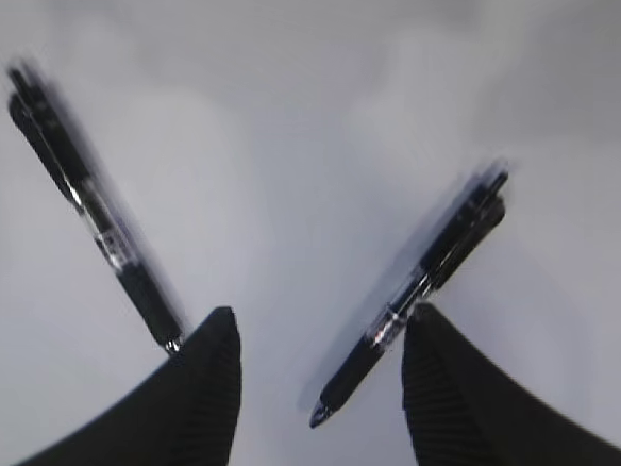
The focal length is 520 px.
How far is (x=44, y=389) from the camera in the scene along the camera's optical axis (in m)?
0.270

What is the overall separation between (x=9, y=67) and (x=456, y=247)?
19.6cm

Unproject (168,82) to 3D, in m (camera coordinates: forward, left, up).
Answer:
(0.210, 0.057, 0.061)

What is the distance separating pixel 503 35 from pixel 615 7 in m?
0.040

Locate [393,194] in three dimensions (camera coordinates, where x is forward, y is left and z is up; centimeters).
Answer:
(21.5, -3.5, 1.6)

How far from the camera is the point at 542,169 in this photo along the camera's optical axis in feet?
0.676

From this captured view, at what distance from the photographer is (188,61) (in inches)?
8.12

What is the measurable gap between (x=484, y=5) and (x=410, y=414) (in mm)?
151

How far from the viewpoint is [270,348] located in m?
0.248

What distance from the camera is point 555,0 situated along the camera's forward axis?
0.611 ft

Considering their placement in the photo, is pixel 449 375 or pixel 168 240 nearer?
pixel 449 375

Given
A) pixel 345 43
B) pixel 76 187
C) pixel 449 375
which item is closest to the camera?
pixel 449 375

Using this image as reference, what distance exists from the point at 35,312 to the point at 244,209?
115 mm

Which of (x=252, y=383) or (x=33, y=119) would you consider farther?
(x=252, y=383)

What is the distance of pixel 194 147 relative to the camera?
217mm

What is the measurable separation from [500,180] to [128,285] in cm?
16.3

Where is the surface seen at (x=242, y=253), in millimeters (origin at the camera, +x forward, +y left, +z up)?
(232, 30, -9)

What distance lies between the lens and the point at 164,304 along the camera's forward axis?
240 mm

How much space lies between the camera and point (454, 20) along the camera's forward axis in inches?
7.55

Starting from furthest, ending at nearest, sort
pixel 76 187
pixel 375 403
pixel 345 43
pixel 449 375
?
pixel 375 403 > pixel 76 187 > pixel 345 43 > pixel 449 375

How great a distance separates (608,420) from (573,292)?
2.73 inches

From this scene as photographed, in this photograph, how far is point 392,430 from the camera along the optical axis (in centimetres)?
25.7

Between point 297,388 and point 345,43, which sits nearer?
point 345,43
